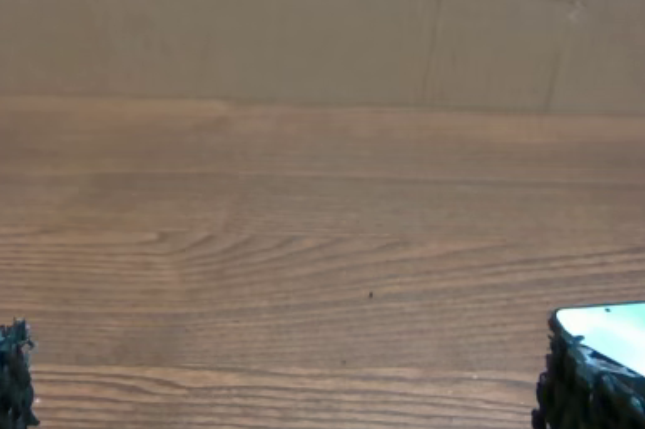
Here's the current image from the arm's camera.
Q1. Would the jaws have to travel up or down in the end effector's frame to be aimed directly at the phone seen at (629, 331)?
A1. down

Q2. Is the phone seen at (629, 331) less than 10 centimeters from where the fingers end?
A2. no

